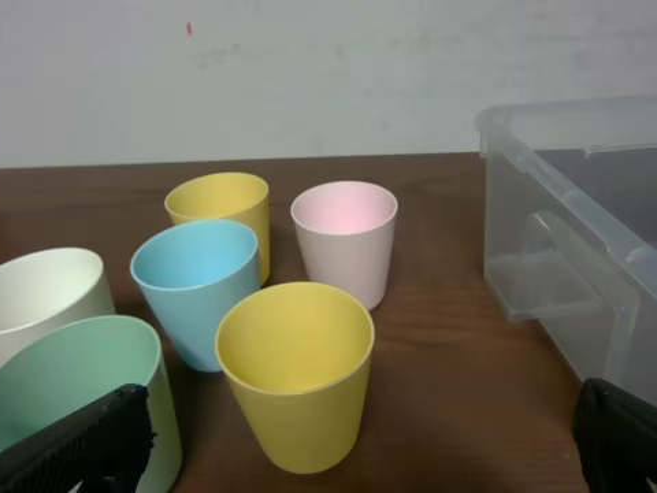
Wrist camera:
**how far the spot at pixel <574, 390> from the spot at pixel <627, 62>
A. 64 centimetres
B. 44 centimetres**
B

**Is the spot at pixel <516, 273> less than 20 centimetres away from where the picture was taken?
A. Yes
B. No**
B

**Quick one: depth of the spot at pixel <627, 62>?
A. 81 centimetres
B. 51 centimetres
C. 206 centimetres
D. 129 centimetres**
B

